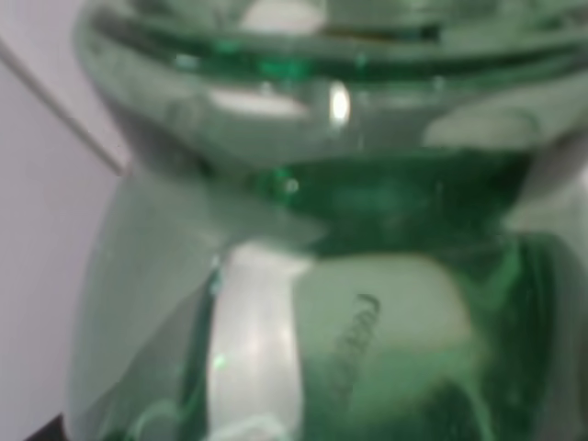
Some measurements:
How far do you reckon the spot at (31,180) is from the spot at (39,220)?
Options: 0.021 m | 0.085 m | 0.042 m | 0.172 m

0.021 m

How much distance separates the camera from the spot at (28,19)?
Options: 0.185 m | 0.278 m | 0.082 m | 0.123 m

0.278 m

the depth at the spot at (39,220)?
Options: 0.182 m | 0.289 m

0.289 m

the depth at the spot at (31,180)?
Options: 0.288 m | 0.595 m

0.288 m

How far is it from the spot at (79,173) over to the spot at (28,19)?
Options: 0.020 m | 0.159 m | 0.080 m | 0.040 m

0.080 m

